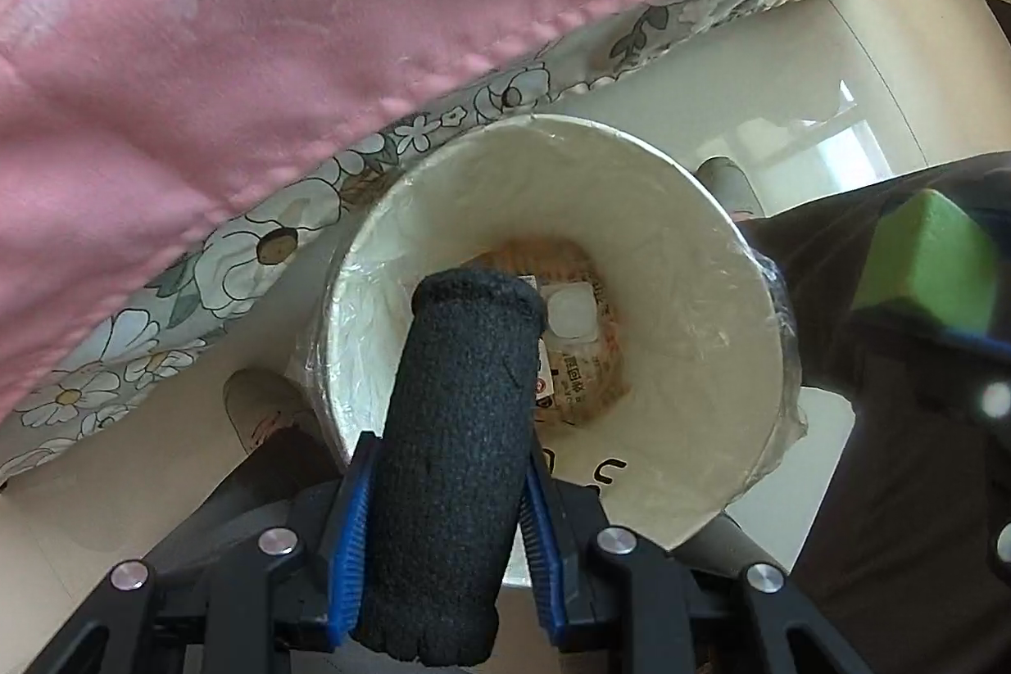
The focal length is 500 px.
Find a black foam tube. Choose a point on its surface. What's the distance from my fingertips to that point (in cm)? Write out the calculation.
Where the fingertips would meet: at (450, 454), depth ≈ 13.1 cm
Black foam tube: at (457, 436), depth ≈ 9.6 cm
Ahead = object depth - fingertip depth = 9.6 - 13.1 = -3.5 cm
Right of the fingertips ≈ 0.1 cm
Down from the fingertips ≈ -1.3 cm
Straight-line distance = √(ahead² + right² + down²) = √((-3.5)² + 0.1² + (-1.3)²) = 3.7 cm
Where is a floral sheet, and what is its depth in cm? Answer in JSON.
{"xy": [166, 324], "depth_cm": 20.6}
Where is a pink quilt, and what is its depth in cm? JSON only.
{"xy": [84, 18], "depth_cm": 6.2}
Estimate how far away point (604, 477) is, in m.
0.347
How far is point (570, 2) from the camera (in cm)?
13.1
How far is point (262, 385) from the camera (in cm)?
51.9
